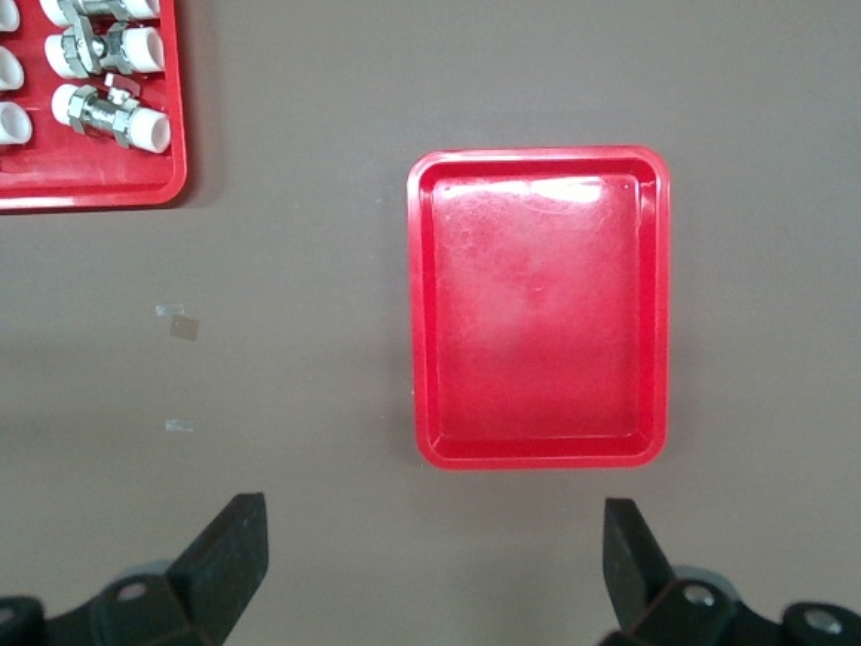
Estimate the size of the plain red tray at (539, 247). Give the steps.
Actual span ≈ 33.0 cm
Edge pixels: (538, 149), (538, 467)
Span in pixels = 467 - 149 = 318 px
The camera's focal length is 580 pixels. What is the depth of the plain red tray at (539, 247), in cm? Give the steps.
Distance = focal length · actual span / span in pixels = 580 · 33.0 / 318 = 60.2 cm
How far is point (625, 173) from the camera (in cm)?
59.6
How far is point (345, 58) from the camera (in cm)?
59.6
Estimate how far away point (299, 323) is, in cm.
62.9
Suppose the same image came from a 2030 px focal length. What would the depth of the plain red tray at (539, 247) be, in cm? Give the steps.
Distance = focal length · actual span / span in pixels = 2030 · 33.0 / 318 = 210.7 cm
